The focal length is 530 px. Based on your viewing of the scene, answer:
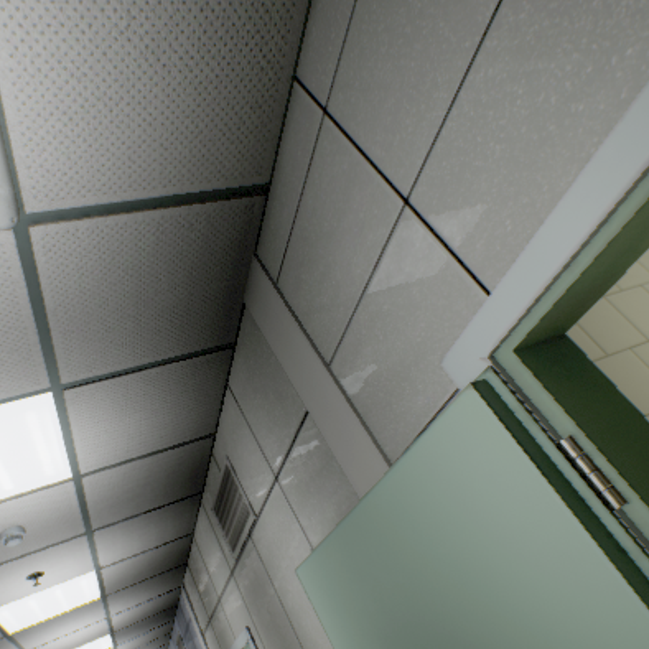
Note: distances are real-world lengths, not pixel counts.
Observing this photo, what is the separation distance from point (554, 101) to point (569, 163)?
0.13 meters

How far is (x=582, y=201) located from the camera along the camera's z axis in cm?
118

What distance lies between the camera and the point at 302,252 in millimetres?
2181

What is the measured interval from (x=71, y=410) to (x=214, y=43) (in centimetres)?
188

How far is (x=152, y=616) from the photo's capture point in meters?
6.95

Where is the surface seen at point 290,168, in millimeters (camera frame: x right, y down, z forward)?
(-145, -581, 2133)

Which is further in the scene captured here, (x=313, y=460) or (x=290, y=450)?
(x=290, y=450)

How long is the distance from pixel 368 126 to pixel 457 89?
0.35m

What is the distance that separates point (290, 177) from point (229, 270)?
0.57 m

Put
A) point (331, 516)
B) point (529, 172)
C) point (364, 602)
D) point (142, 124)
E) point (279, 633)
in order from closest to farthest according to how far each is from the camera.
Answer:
point (529, 172) < point (142, 124) < point (364, 602) < point (331, 516) < point (279, 633)

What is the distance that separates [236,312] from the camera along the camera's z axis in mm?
2758

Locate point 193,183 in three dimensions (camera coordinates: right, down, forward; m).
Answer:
(-0.51, -0.52, 2.05)

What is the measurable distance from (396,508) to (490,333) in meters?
0.66

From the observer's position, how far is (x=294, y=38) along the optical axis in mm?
1875

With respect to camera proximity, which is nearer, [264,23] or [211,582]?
[264,23]

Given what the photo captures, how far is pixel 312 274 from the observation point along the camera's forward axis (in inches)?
84.7

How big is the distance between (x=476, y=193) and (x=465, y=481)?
0.75 meters

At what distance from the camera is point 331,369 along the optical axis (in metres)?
2.17

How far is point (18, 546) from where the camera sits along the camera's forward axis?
3.42m

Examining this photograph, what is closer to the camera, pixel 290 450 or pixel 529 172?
pixel 529 172

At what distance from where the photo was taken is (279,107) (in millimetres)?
2028

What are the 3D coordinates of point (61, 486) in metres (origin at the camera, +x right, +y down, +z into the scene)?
(-1.71, 1.06, 3.13)

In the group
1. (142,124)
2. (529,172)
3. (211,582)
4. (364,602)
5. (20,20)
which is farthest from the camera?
(211,582)
